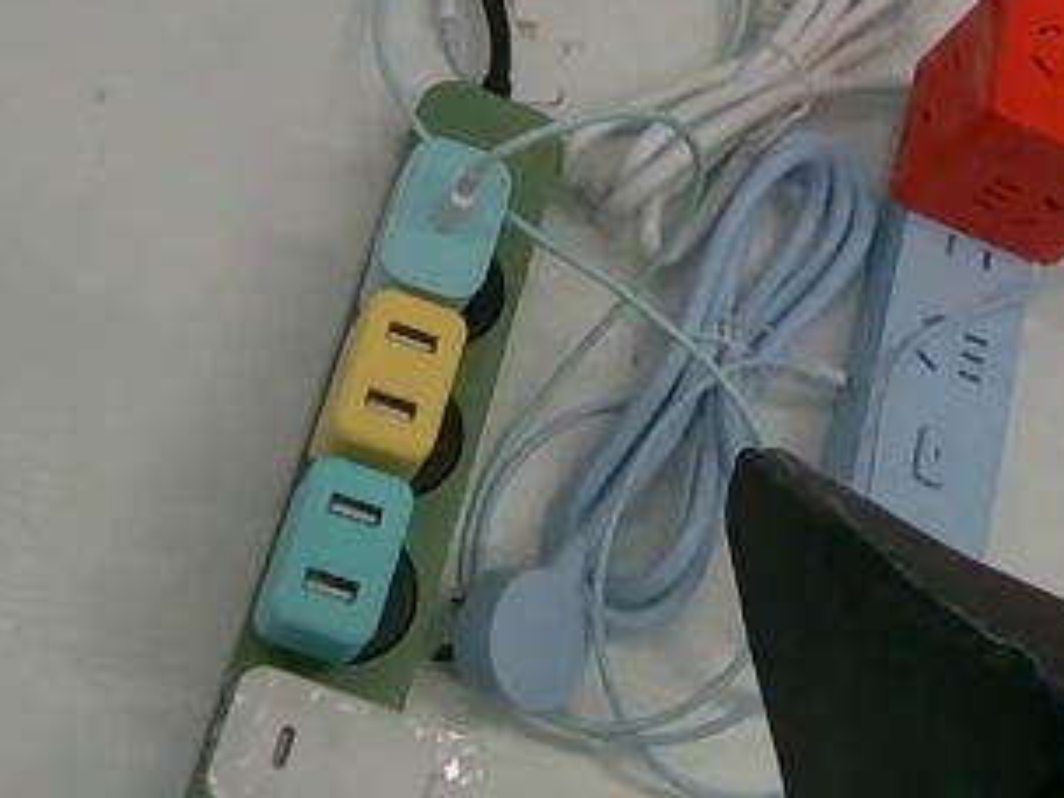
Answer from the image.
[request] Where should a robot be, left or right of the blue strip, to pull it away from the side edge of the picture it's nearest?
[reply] Left
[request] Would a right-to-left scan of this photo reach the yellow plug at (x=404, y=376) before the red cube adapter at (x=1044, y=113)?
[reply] No
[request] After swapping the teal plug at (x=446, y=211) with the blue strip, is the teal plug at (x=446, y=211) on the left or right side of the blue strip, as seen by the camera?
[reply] Right
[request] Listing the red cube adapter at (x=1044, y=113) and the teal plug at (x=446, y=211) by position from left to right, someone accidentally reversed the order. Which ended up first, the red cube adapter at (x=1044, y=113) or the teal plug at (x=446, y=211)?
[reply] The red cube adapter
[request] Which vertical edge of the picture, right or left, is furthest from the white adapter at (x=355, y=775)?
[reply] Right
